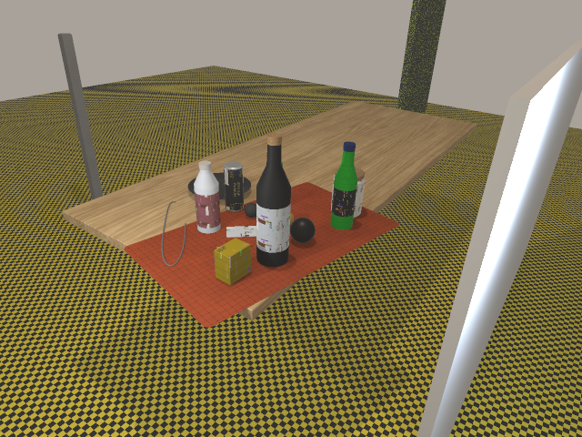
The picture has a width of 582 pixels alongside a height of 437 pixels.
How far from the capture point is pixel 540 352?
1.630 meters

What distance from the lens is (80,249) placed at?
7.000 ft

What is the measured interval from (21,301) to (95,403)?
68.9cm

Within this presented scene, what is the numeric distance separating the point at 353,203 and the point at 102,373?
1.049 metres

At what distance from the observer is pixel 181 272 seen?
0.964 meters

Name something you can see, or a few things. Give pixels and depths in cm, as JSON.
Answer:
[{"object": "bottle", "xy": [206, 199], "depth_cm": 107.1}, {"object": "card", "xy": [241, 231], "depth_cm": 112.8}, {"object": "ball", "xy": [302, 230], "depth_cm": 105.0}]

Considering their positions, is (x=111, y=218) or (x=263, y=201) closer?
(x=263, y=201)

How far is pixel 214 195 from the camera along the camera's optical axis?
1074mm

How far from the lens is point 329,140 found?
181.3 centimetres

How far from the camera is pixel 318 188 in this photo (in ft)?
4.533

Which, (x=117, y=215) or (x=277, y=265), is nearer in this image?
(x=277, y=265)

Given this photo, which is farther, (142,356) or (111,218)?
(142,356)

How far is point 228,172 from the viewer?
1.167 m

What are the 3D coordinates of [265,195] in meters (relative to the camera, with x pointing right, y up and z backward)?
(-0.055, 0.049, -0.910)

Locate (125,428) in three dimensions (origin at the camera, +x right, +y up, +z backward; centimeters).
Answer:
(-49.8, -63.2, -130.0)

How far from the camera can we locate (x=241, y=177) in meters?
1.186

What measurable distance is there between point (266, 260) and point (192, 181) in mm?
489

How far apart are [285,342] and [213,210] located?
0.750 metres
